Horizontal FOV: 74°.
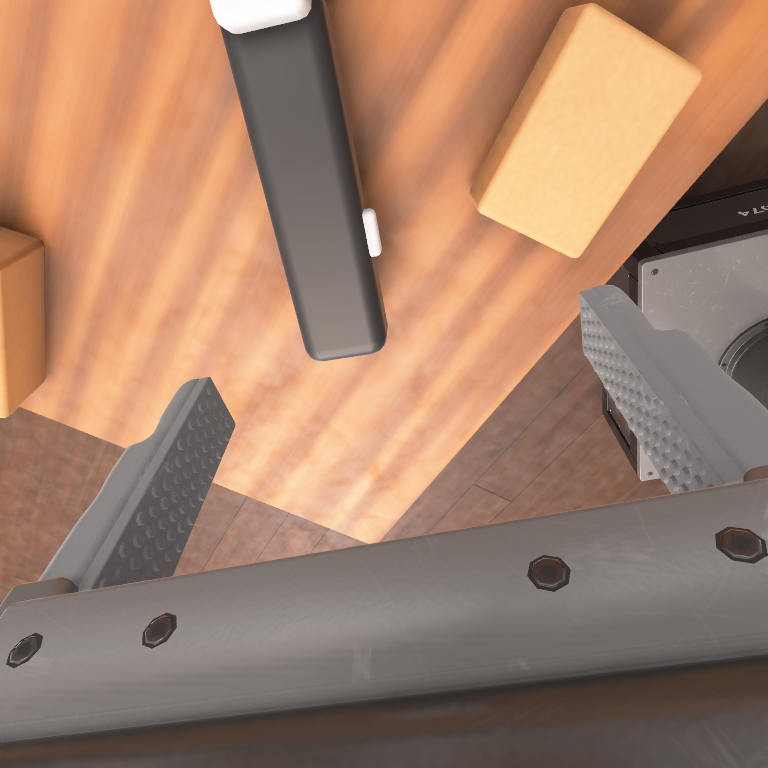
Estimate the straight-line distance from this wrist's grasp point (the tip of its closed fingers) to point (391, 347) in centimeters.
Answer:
28.6

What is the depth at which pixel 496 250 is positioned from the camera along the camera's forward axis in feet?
1.282

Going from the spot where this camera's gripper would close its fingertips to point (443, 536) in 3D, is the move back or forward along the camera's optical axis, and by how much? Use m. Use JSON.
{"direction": "back", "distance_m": 0.087}

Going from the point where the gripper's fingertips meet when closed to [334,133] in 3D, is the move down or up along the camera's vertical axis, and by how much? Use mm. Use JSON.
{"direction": "up", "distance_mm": 140}

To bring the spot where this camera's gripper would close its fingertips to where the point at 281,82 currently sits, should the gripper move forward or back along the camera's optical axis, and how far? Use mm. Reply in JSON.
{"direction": "forward", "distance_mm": 133}

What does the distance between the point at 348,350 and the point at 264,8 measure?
19.6cm

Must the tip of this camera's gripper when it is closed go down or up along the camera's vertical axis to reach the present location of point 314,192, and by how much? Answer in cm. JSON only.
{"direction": "up", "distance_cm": 11.1}

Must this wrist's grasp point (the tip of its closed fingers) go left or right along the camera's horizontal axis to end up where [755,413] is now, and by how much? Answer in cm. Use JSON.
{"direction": "right", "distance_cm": 6.1}

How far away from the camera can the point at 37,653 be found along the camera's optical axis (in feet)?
0.228

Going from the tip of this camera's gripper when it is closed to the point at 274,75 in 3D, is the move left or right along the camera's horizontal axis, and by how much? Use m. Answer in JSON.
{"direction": "left", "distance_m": 0.064}

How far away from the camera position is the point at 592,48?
0.910ft

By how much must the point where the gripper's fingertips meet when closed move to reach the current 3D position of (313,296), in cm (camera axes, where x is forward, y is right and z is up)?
(18.6, -4.9, 5.2)

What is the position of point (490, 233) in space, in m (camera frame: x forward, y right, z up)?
(0.384, 0.080, 0.113)

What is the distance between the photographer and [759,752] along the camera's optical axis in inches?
1.61

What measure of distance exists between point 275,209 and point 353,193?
0.163ft

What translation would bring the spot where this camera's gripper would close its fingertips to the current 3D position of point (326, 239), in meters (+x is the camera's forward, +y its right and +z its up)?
(0.169, -0.039, 0.085)

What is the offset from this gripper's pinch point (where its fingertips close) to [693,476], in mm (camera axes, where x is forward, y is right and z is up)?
(-65, 52, -22)

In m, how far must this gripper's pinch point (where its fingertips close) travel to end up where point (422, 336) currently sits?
0.282

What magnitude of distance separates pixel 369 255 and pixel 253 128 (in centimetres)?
10.0

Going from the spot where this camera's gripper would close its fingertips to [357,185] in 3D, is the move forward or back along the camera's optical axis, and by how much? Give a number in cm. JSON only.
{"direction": "forward", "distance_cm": 16.5}
